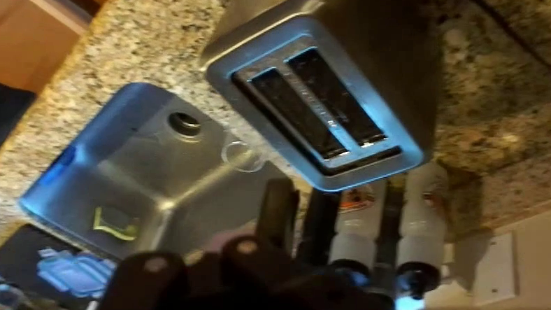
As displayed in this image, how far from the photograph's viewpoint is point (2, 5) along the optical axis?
1.795 m

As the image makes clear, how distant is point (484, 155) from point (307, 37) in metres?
0.472

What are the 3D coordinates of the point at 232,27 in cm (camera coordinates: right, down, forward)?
(-4.4, -13.5, 55.5)

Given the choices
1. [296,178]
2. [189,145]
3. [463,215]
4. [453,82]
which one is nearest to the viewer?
[453,82]

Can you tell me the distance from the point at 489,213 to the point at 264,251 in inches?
30.99

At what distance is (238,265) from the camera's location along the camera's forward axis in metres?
0.110

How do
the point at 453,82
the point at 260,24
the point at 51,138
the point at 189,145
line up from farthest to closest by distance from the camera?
the point at 189,145
the point at 51,138
the point at 453,82
the point at 260,24

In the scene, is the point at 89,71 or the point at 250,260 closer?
the point at 250,260

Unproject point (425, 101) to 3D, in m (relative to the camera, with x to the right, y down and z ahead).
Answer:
(0.179, -0.064, 0.597)

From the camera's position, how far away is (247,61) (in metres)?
0.551

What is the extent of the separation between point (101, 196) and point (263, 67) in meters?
1.113

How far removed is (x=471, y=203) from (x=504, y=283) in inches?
6.55

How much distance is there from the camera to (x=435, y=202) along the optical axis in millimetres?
821

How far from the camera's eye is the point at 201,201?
5.014 feet

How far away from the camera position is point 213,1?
750 mm

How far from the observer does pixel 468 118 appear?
0.780 metres

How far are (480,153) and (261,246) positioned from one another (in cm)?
79.1

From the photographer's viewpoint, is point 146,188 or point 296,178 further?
point 146,188

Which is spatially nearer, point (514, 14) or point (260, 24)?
point (260, 24)

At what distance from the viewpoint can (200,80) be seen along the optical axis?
0.880m

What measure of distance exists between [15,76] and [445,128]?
4.686 feet

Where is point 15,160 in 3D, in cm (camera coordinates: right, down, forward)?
(-57.2, 1.3, 122.0)

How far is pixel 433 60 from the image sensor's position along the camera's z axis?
655mm
